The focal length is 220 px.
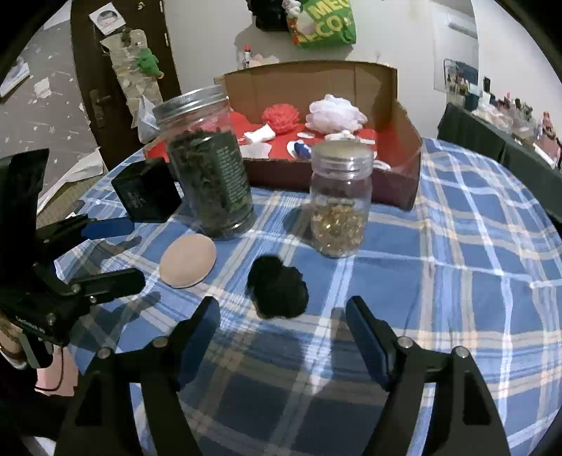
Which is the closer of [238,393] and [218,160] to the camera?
[238,393]

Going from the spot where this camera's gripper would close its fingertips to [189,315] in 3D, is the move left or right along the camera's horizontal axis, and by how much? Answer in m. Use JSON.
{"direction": "left", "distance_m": 0.067}

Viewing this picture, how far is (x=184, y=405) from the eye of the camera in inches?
3.69

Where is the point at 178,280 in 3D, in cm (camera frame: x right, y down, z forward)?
(-8.2, 3.0, 15.7)

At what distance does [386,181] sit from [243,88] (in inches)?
15.25

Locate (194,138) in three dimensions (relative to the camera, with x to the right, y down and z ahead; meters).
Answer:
(-0.059, -0.071, 0.124)

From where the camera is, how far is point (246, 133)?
12.30 inches

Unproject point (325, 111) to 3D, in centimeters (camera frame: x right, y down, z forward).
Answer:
(7.0, -21.2, 29.4)

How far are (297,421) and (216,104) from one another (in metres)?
0.198

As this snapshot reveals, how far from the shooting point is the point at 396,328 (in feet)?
0.375

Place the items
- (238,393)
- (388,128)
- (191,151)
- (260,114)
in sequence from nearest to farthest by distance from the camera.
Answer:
(238,393) → (191,151) → (388,128) → (260,114)

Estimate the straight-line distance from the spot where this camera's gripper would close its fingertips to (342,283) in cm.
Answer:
4.5

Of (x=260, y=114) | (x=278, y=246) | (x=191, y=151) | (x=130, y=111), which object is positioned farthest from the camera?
(x=130, y=111)

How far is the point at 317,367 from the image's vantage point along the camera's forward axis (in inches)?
4.22

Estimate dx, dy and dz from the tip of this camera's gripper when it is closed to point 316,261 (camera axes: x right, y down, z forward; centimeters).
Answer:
(2.5, -2.3, 3.2)

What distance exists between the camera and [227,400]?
97 millimetres

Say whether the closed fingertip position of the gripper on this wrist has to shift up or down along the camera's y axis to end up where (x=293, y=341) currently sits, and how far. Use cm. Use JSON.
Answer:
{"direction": "down", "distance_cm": 2.2}

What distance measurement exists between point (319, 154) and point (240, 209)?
0.279ft

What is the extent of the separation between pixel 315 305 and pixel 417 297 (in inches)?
2.86

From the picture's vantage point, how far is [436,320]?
11.0 cm

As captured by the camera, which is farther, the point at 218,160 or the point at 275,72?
the point at 275,72

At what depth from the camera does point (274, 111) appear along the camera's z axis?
32.9cm

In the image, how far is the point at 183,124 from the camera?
0.376ft

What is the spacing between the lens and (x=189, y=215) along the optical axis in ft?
0.737

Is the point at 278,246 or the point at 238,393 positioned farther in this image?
the point at 278,246

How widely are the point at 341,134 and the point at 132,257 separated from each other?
33.0 centimetres

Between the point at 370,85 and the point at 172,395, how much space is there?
1.497ft
